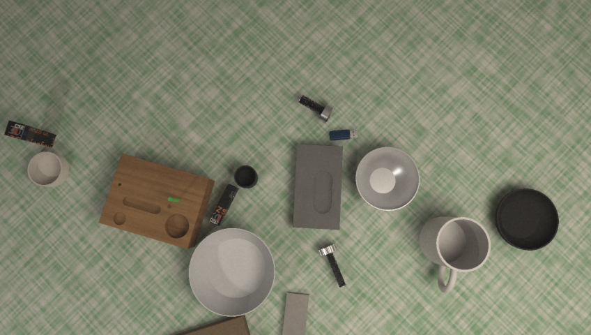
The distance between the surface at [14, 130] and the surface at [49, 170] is 91 millimeters.
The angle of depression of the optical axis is 84 deg.
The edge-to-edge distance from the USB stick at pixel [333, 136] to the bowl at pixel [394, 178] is 40 millimeters.
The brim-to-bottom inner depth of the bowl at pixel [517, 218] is 24 millimeters.
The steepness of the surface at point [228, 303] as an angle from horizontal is 67 deg.
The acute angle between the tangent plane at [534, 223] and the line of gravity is 89 deg.
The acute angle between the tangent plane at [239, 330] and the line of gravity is 90 deg.
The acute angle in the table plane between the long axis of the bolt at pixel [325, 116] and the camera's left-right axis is 31 deg.
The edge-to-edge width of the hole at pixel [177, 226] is 36 millimeters.
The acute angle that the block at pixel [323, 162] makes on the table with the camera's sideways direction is 87 deg.
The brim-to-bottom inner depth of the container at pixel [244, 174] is 27 millimeters.
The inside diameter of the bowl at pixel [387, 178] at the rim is 95 millimeters.
